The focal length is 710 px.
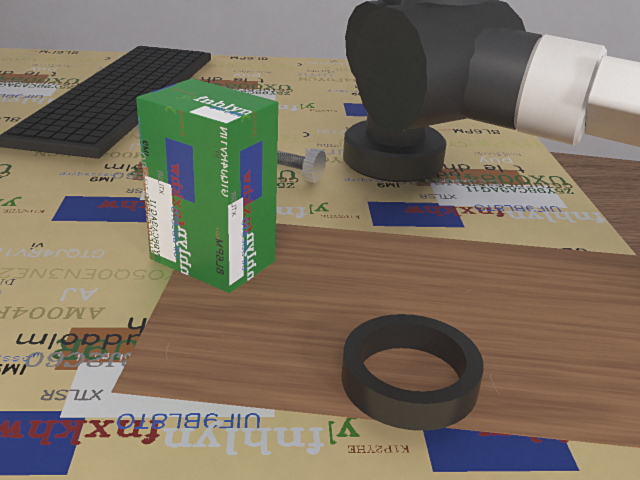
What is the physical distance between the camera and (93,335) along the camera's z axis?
1.812ft

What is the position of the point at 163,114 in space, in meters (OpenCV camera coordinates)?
(-0.124, -0.100, 0.565)

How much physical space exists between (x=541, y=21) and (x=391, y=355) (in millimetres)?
2536

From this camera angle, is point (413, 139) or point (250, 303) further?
point (413, 139)

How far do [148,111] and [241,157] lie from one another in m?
0.086

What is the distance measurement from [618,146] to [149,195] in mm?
2739

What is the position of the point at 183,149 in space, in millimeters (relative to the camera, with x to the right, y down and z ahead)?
(-109, -72, 569)

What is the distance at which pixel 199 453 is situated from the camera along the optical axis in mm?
454

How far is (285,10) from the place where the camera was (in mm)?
2901

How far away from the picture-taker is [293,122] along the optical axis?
0.974 meters

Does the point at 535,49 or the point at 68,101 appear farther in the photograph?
the point at 68,101

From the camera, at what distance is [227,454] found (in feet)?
1.490

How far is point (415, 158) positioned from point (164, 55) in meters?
0.550

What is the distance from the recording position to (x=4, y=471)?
0.434m

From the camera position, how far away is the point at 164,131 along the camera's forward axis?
572 millimetres

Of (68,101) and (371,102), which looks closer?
(371,102)

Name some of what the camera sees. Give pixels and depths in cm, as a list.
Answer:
- box (210, 180): 56.6 cm

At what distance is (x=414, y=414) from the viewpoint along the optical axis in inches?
18.61
